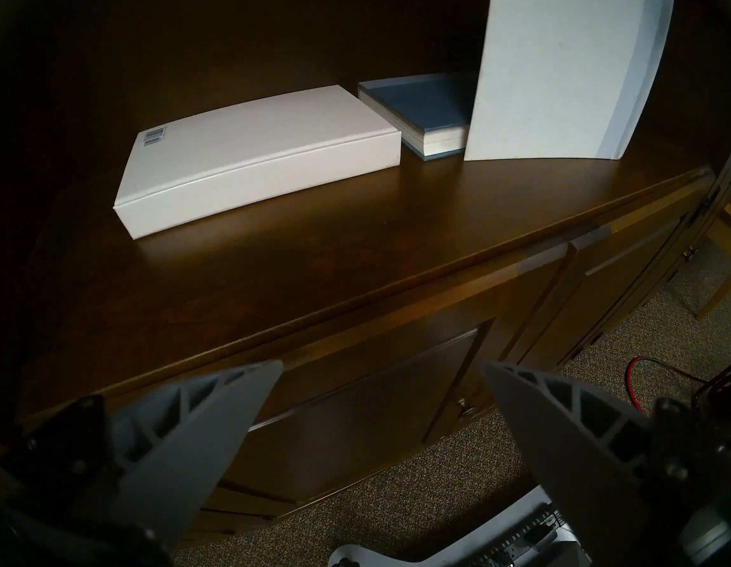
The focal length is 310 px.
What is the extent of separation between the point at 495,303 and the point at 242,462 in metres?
0.257

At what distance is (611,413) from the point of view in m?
0.059

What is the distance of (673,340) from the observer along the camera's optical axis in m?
0.964

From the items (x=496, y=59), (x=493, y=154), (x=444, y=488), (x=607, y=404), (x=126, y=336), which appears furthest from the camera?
(x=444, y=488)

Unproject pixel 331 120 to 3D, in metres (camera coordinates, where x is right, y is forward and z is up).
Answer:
(-0.032, 0.275, 0.151)

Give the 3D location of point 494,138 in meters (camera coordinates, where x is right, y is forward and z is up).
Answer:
(0.123, 0.275, 0.138)

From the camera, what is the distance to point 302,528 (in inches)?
27.33

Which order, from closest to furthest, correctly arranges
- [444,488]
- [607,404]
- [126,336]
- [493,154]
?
[607,404], [126,336], [493,154], [444,488]

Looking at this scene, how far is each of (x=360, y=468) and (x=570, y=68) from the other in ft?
2.104

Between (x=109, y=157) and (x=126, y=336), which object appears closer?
(x=126, y=336)

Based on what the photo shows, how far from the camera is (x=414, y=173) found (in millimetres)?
276

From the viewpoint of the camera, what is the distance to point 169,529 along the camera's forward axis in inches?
2.18

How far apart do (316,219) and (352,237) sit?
1.40 inches

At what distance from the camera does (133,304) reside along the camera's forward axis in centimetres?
18.9

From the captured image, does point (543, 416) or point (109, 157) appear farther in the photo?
point (109, 157)

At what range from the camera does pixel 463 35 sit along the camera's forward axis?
1.182 ft

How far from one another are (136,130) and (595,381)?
126.3 centimetres

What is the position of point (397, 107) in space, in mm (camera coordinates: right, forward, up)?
(32, 302, 181)

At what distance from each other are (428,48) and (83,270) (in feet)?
1.460

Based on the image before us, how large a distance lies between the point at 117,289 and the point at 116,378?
0.072 m

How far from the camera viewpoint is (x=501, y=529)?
59.7cm

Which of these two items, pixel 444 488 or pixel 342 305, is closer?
pixel 342 305

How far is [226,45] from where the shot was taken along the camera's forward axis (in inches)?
10.84
